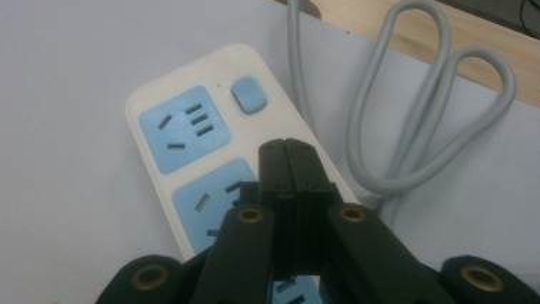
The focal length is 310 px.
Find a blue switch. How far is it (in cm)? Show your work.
Pixel: (249, 94)
Edge pixels: (237, 101), (261, 88)
Apparent size = √((261 - 237)² + (101 - 88)²) = 27 px
True size ≈ 1.3 cm
Depth = focal length · true size / apparent size = 310 · 1.3 / 27 = 14.9 cm
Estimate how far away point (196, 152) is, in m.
0.135
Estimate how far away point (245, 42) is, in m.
0.205
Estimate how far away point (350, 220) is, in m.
0.069
